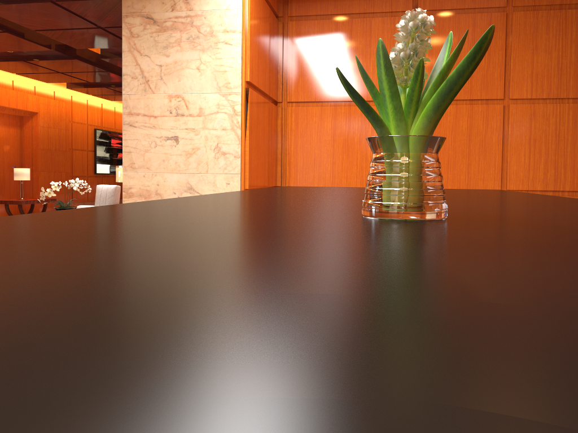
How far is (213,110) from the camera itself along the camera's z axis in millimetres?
3705

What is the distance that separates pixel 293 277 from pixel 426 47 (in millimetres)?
452

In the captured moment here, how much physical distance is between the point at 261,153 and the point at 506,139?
218 centimetres

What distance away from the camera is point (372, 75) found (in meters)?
4.59

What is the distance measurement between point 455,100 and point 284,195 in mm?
3692

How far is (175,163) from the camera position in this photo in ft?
12.4

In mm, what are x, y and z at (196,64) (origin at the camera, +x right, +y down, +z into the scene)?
(-685, -981, 3714)

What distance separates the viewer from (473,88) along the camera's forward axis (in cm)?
444

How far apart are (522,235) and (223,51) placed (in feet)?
11.4

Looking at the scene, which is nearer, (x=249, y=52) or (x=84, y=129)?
(x=249, y=52)

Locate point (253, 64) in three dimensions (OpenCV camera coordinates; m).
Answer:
(-0.27, -1.00, 3.80)

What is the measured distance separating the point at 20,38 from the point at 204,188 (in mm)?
5945

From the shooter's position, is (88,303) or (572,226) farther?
(572,226)

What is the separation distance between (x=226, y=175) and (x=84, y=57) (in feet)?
23.5

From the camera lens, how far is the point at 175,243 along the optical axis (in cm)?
37

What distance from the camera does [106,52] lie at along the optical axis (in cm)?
914

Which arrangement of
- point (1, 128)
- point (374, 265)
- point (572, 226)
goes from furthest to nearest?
point (1, 128)
point (572, 226)
point (374, 265)

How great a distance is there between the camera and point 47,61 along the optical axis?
31.1 feet

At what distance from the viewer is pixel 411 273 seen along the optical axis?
0.27 meters

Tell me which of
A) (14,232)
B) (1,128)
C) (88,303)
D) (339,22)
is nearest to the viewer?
(88,303)

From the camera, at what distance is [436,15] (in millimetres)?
4466

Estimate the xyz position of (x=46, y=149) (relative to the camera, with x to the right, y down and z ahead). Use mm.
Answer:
(-6481, -1268, 13372)

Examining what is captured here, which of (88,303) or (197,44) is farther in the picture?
(197,44)
